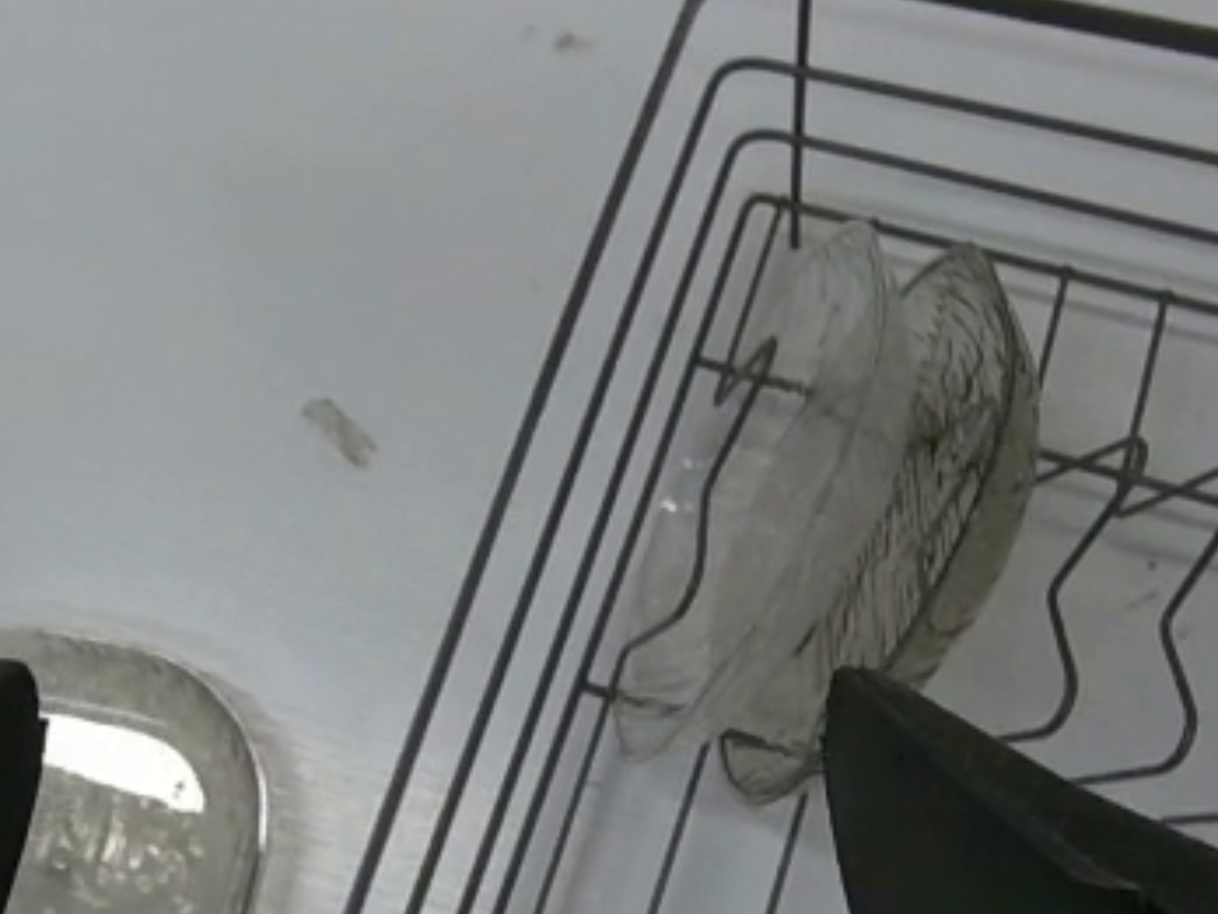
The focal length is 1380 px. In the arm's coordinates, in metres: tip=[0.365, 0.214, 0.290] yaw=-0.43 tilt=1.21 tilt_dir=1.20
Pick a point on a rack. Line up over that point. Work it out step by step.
Rack: pixel (1079, 22)
Where the gripper would land: (610, 887)
Gap right in the image ≈ 0.134 m
Gap up in the image ≈ 0.206 m
Image right, in the arm's axes = (cos(yaw), sin(yaw)) = (cos(-0.43), sin(-0.43)) = (0.909, -0.417)
Image up, in the arm's axes = (-sin(yaw), cos(yaw)) = (0.417, 0.909)
Move = gap right · image right + gap up · image up = 0.134 · (0.909, -0.417) + 0.206 · (0.417, 0.909) = (0.208, 0.131) m
New position = tip + move = (0.365, 0.214) + (0.208, 0.131) = (0.573, 0.345) m
Length of the move = √(0.208² + 0.131²) = 0.246 m
Lined up before moving (within 0.02 m)? 0.246 ≥ 0.02, so no
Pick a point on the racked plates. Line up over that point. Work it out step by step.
Racked plates: pixel (841, 488)
Where the gripper would land: (610, 887)
Gap right in the image ≈ 0.065 m
Gap up in the image ≈ 0.085 m
Image right, in the arm's axes = (cos(yaw), sin(yaw)) = (cos(-0.43), sin(-0.43)) = (0.909, -0.417)
Image up, in the arm's axes = (-sin(yaw), cos(yaw)) = (0.417, 0.909)
Move = gap right · image right + gap up · image up = 0.065 · (0.909, -0.417) + 0.085 · (0.417, 0.909) = (0.095, 0.050) m
New position = tip + move = (0.365, 0.214) + (0.095, 0.050) = (0.460, 0.264) m
Length of the move = √(0.095² + 0.050²) = 0.107 m
Lined up before moving (within 0.02 m)? 0.107 ≥ 0.02, so no
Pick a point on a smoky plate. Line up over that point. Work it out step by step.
Smoky plate: pixel (106, 880)
Where the gripper would land: (610, 887)
Gap right in the image ≈ -0.156 m
Gap up in the image ≈ 0.003 m
Image right, in the arm's axes = (cos(yaw), sin(yaw)) = (cos(-0.43), sin(-0.43)) = (0.909, -0.417)
Image up, in the arm's axes = (-sin(yaw), cos(yaw)) = (0.417, 0.909)
Move = gap right · image right + gap up · image up = -0.156 · (0.909, -0.417) + 0.003 · (0.417, 0.909) = (-0.141, 0.068) m
New position = tip + move = (0.365, 0.214) + (-0.141, 0.068) = (0.224, 0.282) m
Length of the move = √((-0.141)² + 0.068²) = 0.157 m
Lined up before moving (within 0.02 m)? 0.157 ≥ 0.02, so no
